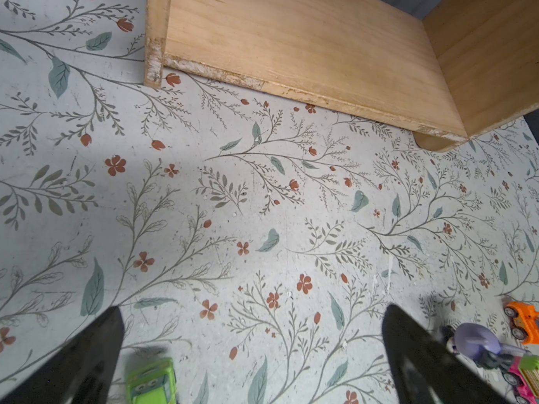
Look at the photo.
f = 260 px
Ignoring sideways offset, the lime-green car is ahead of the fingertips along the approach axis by 2.9 cm.
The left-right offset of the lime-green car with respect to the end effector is 6.2 cm to the left.
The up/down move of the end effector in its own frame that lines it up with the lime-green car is 9.4 cm down.
